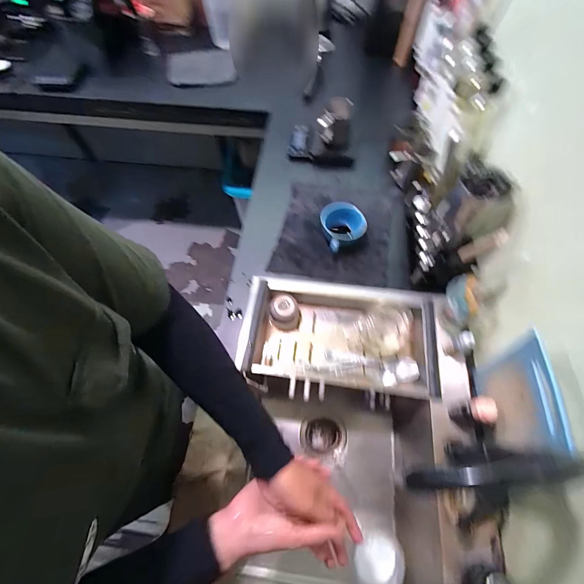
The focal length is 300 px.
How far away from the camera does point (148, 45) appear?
40.75 inches

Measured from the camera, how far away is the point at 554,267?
64.2 cm

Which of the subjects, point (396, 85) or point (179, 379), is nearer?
point (179, 379)

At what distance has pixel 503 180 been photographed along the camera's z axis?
1.543 ft

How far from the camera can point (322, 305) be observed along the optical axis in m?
0.688

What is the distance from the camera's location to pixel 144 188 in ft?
6.672

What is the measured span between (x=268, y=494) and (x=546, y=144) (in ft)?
2.510

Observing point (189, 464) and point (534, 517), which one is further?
point (189, 464)

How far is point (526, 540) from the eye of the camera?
1.312 ft

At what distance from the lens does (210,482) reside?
1.609ft

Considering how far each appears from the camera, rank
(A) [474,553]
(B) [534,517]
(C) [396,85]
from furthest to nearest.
1. (C) [396,85]
2. (A) [474,553]
3. (B) [534,517]

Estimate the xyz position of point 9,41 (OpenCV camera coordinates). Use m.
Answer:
(-1.044, -0.926, 1.097)

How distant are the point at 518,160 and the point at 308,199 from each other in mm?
444

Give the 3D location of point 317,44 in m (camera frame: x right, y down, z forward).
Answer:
(0.098, -0.944, 1.131)

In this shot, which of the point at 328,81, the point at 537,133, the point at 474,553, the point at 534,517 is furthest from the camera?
the point at 328,81

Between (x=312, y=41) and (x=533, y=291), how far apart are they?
1.176 meters

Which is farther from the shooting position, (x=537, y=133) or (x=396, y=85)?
(x=396, y=85)

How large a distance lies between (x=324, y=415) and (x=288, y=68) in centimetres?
139.5

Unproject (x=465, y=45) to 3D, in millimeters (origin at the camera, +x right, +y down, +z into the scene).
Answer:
(382, -541, 653)

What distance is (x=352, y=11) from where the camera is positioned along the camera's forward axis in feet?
3.686

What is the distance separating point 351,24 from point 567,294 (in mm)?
1237

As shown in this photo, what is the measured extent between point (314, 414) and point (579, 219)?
701mm

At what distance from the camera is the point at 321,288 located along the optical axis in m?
0.652
